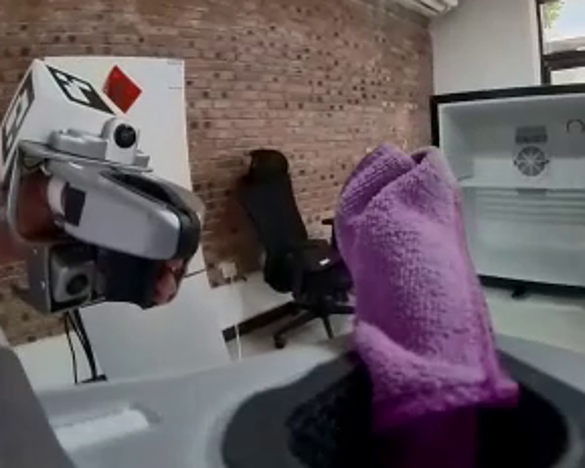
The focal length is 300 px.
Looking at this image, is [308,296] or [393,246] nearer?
[393,246]

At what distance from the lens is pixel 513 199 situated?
66.8cm

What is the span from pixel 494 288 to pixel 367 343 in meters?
0.655

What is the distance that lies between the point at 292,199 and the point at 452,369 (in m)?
1.874

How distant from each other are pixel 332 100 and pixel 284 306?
1.481 meters

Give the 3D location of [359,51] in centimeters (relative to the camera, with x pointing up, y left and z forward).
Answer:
(142.3, -43.1, 215.0)

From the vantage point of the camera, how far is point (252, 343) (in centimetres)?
188.7

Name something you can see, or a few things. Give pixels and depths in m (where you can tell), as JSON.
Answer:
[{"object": "fridge", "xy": [531, 185]}, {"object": "cloth", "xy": [413, 276], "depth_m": 0.082}]

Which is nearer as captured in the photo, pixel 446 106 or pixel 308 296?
pixel 446 106

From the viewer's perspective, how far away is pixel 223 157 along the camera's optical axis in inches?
73.03

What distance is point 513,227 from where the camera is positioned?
26.99 inches

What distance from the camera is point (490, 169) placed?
67.1 centimetres

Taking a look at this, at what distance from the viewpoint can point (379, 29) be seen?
7.197 ft

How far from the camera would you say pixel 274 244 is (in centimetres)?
170.1

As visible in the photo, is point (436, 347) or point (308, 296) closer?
point (436, 347)

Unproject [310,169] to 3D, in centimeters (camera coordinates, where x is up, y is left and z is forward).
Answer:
(44.1, -11.1, 214.7)

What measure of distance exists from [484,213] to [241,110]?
155.2cm

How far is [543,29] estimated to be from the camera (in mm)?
1690
